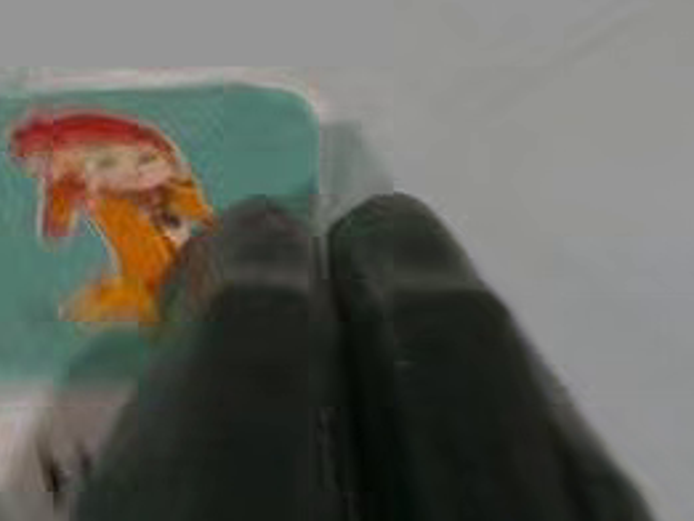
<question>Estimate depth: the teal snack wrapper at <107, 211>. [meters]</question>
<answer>Looking through the camera, the teal snack wrapper at <107, 211> is about 0.132 meters away.</answer>
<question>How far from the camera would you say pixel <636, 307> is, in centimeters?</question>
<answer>Pixel <636, 307> lies at roughly 16.7 centimeters from the camera.</answer>
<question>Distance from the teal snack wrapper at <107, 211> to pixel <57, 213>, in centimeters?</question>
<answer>Measured in 3D, the distance from pixel <57, 213> to the teal snack wrapper at <107, 211> is 0.6 centimeters.</answer>
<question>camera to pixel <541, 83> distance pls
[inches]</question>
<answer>The range from the camera to pixel <541, 83> is 8.2 inches.</answer>
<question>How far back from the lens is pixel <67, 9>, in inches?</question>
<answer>Looking through the camera, pixel <67, 9> is about 6.8 inches away.</answer>
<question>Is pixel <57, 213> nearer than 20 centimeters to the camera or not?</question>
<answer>yes</answer>
